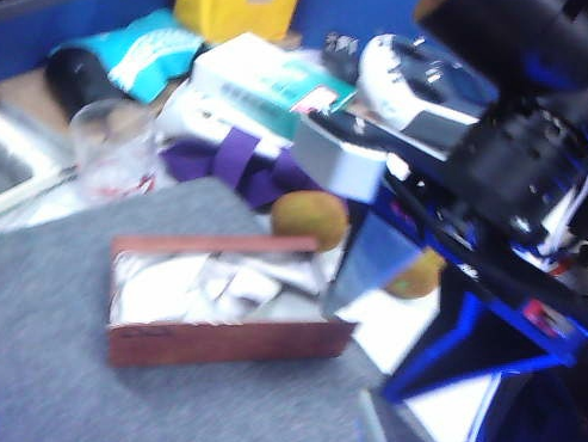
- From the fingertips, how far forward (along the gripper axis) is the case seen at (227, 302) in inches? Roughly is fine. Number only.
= 10
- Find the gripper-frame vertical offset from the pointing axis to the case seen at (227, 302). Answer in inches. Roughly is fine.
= 8 down
